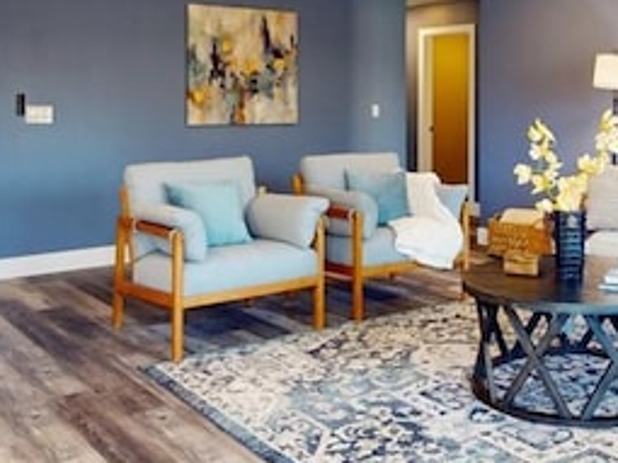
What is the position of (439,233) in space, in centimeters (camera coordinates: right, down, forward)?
(83, 1, 519)

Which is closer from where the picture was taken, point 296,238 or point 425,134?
point 296,238

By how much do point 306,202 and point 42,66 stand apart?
9.03 ft

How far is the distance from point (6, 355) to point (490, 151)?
409cm

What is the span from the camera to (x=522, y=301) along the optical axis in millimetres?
3107

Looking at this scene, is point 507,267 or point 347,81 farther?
point 347,81

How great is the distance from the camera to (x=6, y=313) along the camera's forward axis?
17.9ft

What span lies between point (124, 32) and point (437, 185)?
2.87m

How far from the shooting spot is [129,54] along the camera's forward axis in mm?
6851

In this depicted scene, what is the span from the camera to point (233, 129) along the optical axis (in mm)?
7376

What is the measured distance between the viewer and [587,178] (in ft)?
11.3

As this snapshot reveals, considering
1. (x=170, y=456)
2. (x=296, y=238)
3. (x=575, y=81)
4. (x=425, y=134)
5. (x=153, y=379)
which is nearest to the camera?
(x=170, y=456)

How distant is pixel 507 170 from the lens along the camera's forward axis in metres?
6.81

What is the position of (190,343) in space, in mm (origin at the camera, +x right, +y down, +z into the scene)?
(-588, 581, 4590)

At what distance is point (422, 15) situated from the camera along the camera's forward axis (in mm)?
9388

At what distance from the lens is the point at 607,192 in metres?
4.71

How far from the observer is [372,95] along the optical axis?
315 inches

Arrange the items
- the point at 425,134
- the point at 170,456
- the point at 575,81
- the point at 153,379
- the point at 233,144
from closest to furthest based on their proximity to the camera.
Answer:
the point at 170,456, the point at 153,379, the point at 575,81, the point at 233,144, the point at 425,134

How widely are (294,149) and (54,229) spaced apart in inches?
82.4

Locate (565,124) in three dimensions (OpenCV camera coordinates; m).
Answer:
(2.04, -0.86, 6.33)

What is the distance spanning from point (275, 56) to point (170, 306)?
363 cm

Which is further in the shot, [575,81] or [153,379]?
[575,81]

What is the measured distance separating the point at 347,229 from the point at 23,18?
299cm
